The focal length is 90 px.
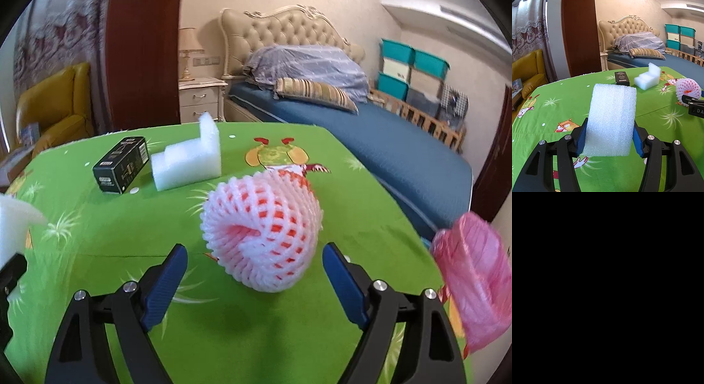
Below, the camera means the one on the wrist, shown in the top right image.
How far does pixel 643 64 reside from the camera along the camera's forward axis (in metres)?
1.057

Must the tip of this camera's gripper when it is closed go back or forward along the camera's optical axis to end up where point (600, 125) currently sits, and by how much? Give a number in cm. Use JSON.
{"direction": "back", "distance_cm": 3.6}

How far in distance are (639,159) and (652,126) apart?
7.4 cm

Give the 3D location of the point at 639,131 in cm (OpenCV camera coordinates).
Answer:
(3.2, 3.6, 8.5)

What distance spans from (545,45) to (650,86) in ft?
5.559

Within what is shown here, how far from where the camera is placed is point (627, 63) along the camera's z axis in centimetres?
133.8

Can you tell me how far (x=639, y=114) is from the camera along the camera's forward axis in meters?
0.195

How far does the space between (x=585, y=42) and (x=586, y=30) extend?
3.90 inches

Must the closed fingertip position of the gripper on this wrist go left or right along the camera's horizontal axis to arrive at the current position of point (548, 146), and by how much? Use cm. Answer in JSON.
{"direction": "left", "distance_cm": 5.8}

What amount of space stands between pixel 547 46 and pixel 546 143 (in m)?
1.679

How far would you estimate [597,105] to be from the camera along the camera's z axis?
100 millimetres

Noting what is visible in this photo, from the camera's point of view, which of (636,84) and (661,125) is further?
(636,84)

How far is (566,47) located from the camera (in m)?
0.550

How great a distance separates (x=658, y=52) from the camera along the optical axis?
114.4 centimetres

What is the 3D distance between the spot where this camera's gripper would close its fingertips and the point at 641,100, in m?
0.135

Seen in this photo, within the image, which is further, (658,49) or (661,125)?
(658,49)

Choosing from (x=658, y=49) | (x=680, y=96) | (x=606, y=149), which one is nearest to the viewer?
(x=606, y=149)

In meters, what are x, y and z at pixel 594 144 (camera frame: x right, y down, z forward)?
(-0.016, 0.053, 0.089)

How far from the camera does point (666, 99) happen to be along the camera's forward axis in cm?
22.3

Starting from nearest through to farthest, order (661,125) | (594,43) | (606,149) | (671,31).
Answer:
(606,149) < (661,125) < (594,43) < (671,31)

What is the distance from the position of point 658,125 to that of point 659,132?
18mm

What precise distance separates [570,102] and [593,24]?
0.640 meters

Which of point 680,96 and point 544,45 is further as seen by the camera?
point 544,45

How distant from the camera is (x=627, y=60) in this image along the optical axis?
1.298 metres

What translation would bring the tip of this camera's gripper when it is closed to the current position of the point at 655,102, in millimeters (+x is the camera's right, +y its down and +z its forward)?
(121, -19, 89)

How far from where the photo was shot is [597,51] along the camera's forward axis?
0.675m

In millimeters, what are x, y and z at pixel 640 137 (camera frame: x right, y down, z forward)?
(31, 39, 76)
